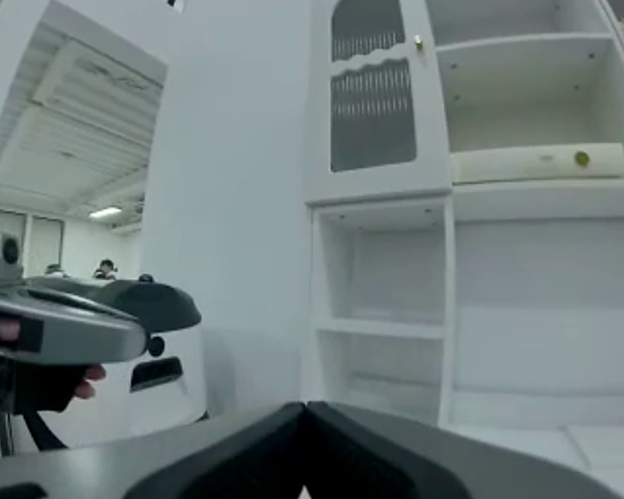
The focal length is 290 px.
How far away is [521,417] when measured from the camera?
57.1 cm

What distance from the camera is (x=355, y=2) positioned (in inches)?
25.61

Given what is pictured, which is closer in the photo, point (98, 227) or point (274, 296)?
point (274, 296)

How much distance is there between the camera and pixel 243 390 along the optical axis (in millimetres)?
1006

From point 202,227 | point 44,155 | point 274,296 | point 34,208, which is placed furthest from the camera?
point 34,208

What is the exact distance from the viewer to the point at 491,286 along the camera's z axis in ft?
2.177

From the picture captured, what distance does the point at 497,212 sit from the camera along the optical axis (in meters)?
0.605

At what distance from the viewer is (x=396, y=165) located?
21.76 inches

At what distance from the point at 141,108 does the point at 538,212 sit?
10.552 feet

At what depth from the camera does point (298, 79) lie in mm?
1022

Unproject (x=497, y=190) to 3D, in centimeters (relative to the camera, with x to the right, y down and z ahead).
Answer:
(32.6, -10.4, 47.1)

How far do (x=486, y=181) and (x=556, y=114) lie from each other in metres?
0.412

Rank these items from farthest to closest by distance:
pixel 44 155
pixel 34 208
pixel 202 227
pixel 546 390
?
pixel 34 208 → pixel 44 155 → pixel 202 227 → pixel 546 390

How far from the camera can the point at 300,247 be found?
3.088ft

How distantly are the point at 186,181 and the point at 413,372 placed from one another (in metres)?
1.222

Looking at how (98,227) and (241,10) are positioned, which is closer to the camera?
(241,10)

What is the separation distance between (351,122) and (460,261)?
43.2 centimetres

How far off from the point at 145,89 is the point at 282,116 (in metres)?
2.027

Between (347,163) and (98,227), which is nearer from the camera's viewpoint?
(347,163)

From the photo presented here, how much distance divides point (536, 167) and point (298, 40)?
1.024m

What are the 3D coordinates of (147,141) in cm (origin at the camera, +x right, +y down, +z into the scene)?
(-198.6, -132.7, 320.3)

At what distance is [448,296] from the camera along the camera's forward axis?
1.618ft

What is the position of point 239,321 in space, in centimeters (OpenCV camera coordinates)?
(-26.6, 26.6, 104.6)
